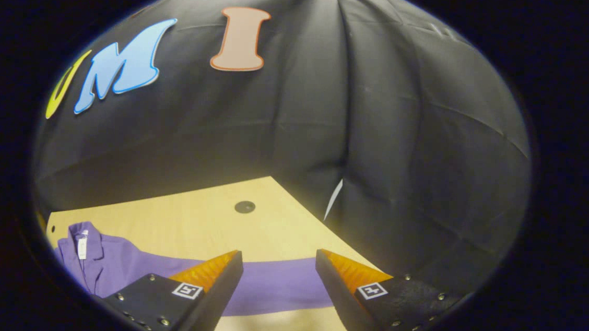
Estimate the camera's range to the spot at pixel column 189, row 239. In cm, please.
About 26.4 cm.
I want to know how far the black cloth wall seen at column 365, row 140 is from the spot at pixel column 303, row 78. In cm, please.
About 30.7 cm.
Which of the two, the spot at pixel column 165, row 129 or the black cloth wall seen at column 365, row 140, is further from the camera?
The black cloth wall seen at column 365, row 140.
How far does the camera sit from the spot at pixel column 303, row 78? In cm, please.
About 50.3 cm.
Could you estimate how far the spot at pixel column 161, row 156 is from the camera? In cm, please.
About 37.4 cm.
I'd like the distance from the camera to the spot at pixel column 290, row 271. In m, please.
About 0.228 m.
